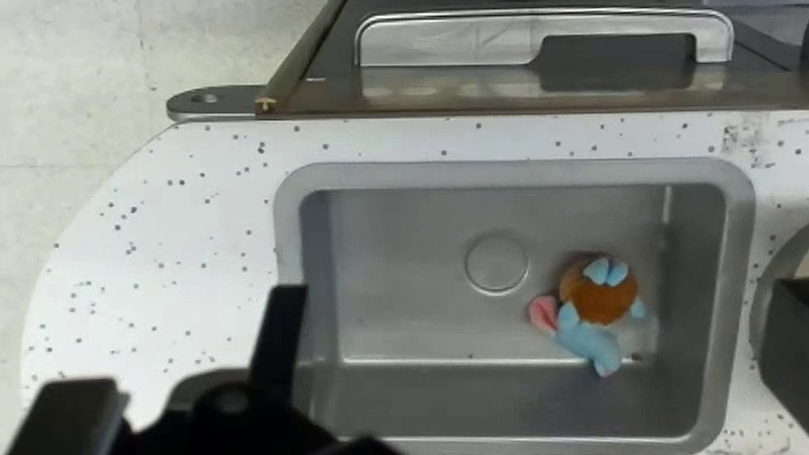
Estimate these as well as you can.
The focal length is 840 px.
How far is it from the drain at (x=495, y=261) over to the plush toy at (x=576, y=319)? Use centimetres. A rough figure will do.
Somewhere around 6 centimetres.
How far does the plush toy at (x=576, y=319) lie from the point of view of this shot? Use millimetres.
539 millimetres or so.
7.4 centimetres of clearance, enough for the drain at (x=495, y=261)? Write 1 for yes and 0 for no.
1
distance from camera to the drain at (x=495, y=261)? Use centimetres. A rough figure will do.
It's about 54 centimetres away.
